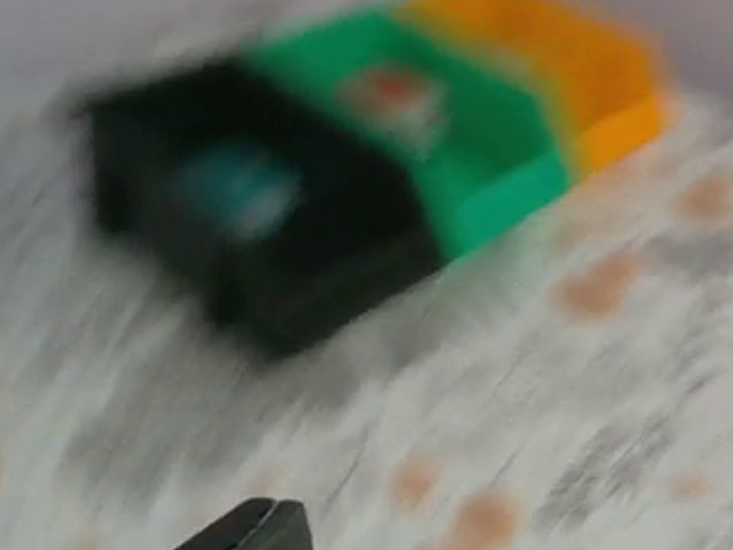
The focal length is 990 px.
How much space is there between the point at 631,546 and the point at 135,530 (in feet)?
0.69

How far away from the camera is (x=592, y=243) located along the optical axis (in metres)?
0.62

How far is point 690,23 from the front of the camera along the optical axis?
838 millimetres

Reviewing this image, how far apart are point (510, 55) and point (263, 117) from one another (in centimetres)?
23.8

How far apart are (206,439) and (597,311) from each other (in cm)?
22.7

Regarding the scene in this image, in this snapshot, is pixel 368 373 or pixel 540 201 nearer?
pixel 368 373

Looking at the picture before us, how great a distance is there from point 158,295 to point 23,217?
9.6cm

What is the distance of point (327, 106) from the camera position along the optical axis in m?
0.57

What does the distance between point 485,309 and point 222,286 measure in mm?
148

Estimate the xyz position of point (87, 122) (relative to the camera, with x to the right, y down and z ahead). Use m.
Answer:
(-0.133, -0.077, 0.529)

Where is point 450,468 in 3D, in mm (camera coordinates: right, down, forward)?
(42, 91, 478)

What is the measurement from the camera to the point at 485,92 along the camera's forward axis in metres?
0.64

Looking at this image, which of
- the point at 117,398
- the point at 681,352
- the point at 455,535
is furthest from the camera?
the point at 681,352

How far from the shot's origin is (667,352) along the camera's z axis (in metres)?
0.55

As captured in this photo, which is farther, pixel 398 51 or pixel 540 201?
pixel 398 51

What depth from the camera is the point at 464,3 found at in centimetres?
72.6

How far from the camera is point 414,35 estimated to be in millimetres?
659

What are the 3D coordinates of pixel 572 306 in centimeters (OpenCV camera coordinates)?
(12.0, 1.9, 57.2)

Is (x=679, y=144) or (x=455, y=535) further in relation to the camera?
(x=679, y=144)

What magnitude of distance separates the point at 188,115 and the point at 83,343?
5.77 inches

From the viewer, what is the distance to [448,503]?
0.46 meters

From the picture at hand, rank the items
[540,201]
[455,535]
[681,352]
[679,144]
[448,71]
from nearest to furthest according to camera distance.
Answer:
[455,535] → [681,352] → [540,201] → [448,71] → [679,144]

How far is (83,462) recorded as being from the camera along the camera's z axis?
1.547 ft
